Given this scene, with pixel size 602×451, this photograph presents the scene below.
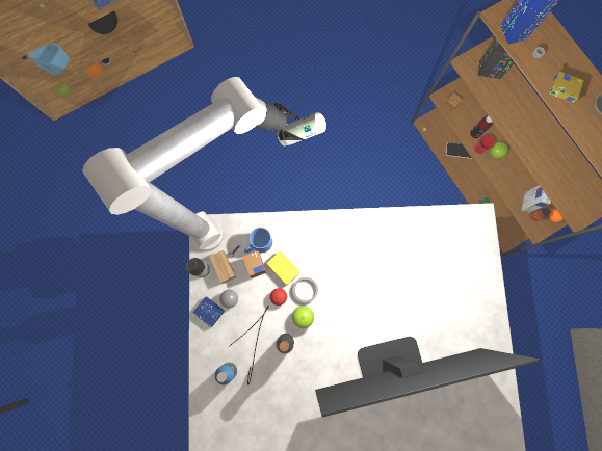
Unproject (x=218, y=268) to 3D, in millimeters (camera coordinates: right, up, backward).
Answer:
(-296, -155, -1556)

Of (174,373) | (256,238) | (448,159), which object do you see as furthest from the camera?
(448,159)

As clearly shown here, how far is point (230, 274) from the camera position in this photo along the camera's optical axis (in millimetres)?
1552

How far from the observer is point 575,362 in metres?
2.177

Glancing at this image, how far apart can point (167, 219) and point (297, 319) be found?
1.989 feet

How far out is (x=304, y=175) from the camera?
7.734 ft

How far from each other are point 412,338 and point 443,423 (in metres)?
0.308

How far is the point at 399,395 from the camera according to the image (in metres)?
1.086

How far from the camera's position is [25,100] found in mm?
2420

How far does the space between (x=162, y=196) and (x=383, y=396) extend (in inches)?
29.35

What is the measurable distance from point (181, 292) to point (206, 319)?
2.397 ft

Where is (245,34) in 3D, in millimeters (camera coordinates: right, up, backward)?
(-319, 1099, -2521)

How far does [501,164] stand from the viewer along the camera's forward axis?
2.068 metres

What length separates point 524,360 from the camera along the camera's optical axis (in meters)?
1.134

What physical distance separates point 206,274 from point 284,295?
0.299 m

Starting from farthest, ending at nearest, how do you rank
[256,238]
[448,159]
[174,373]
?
[448,159]
[174,373]
[256,238]

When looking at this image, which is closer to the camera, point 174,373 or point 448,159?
point 174,373

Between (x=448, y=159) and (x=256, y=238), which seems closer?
(x=256, y=238)

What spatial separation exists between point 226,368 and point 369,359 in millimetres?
506

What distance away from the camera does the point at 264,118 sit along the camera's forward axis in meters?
1.122

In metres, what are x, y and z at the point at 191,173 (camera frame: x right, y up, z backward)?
(-0.591, 0.283, -2.351)

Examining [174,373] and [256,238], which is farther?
[174,373]

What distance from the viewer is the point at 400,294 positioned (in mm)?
1603
